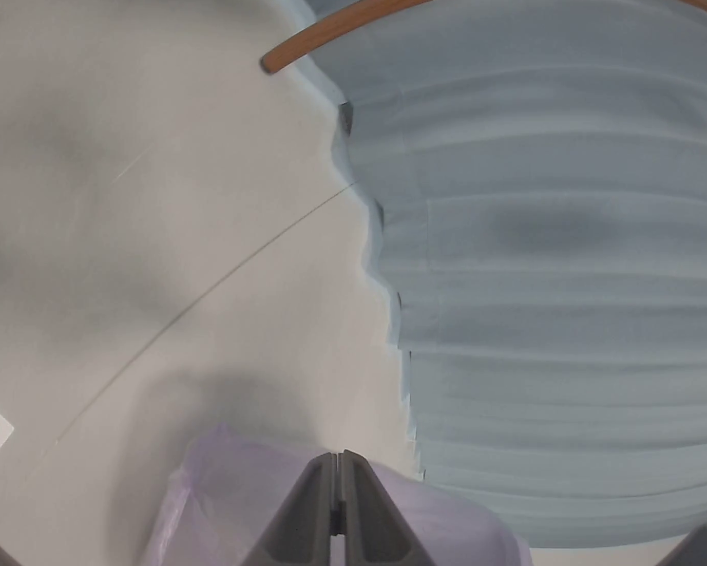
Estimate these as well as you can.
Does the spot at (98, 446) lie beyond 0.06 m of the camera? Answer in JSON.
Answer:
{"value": true}
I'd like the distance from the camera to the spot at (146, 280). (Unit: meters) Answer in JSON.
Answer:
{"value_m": 0.159}
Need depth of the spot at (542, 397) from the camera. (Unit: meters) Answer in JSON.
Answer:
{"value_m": 0.548}
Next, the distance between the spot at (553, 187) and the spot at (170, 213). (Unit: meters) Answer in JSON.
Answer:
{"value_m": 0.531}
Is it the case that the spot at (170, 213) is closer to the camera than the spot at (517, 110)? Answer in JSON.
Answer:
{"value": true}
